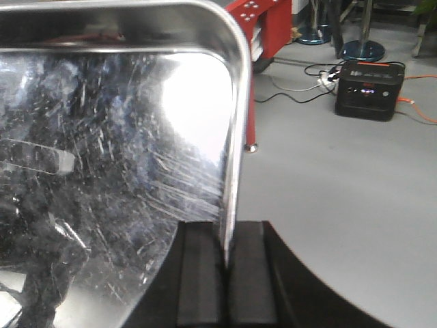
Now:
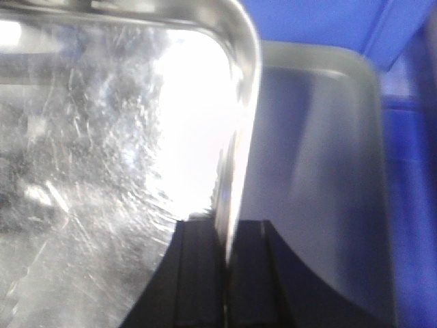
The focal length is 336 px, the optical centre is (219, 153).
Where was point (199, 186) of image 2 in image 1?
hidden
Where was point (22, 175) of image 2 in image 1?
[134, 289]
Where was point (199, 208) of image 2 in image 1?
hidden
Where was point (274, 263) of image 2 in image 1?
on the gripper
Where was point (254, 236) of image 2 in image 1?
on the gripper
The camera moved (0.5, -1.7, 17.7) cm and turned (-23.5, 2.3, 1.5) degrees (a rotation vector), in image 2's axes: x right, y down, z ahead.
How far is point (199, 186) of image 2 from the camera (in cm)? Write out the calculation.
Same point in image 1: hidden, so can't triangulate
Estimated depth ≈ 15.7 cm
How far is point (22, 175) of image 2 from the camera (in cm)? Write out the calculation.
Same point in image 1: (134, 289)
Lens distortion: small
Corrected for the turn = (134, 289) rotated by (23.5, -2.3, -1.5) degrees = (128, 147)
Shift in x = 128 - 22 = 106 px
Pixels from centre = 128 - 219 = -91 px
Depth = (focal length * move right - pixels from centre * move ahead) / shift = (336 * 0.5 - (-91) * 17.7) / 106 = (168 - (-1610.7)) / 106 = 1778.7 / 106 = 16.8 cm
